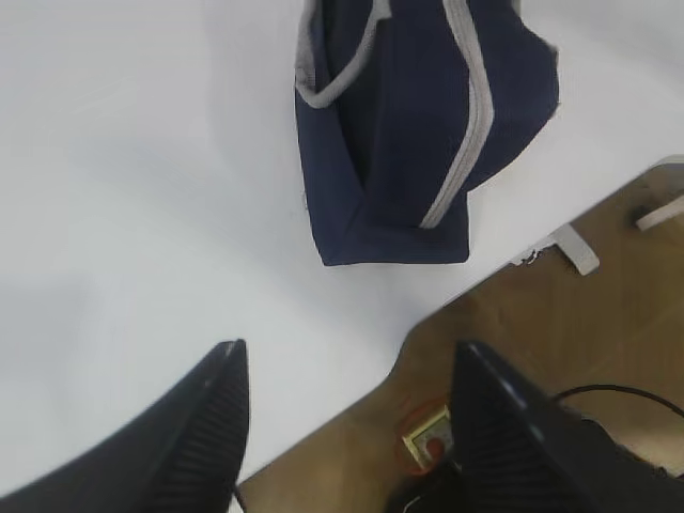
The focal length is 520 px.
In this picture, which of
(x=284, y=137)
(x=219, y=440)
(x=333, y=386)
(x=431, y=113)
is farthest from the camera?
(x=284, y=137)

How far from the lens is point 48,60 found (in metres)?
0.546

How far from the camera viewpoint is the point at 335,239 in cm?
40.9

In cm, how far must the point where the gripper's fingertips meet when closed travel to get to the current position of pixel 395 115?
21.3

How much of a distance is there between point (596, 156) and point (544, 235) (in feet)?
0.340

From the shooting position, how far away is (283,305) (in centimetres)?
45.5

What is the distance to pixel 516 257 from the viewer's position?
0.481 m

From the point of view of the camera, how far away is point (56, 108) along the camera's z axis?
52.6 cm

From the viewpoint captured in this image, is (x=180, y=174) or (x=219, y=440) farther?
(x=180, y=174)

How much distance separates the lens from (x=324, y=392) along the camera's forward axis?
1.412 ft

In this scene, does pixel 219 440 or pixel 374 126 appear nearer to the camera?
pixel 219 440

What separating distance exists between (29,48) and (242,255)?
327mm

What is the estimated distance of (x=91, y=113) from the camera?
52.4 centimetres

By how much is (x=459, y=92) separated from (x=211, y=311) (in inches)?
10.86

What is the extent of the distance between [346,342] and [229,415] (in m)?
0.349

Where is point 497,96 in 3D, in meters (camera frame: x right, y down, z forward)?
(0.092, -0.084, 0.312)

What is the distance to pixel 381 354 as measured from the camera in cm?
44.2

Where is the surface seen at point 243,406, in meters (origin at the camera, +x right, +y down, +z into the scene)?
(-0.021, 0.036, 0.113)

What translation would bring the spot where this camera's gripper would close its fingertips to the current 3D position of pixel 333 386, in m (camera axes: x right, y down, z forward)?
(-0.009, 0.089, 0.312)

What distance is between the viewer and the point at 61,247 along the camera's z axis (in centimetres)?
47.3

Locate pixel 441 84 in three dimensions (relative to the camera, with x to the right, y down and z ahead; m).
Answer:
(0.057, -0.088, 0.302)

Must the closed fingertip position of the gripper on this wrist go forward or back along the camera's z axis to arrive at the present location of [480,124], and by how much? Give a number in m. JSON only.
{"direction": "forward", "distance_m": 0.193}

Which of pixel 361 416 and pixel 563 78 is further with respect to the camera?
pixel 563 78

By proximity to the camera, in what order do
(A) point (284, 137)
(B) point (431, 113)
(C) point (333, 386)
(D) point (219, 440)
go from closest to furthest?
(D) point (219, 440) < (B) point (431, 113) < (C) point (333, 386) < (A) point (284, 137)

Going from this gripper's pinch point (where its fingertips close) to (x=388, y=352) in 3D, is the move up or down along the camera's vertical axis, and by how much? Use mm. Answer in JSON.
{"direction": "down", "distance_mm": 64}

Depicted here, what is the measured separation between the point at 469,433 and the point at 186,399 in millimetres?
56

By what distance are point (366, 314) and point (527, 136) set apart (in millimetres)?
201
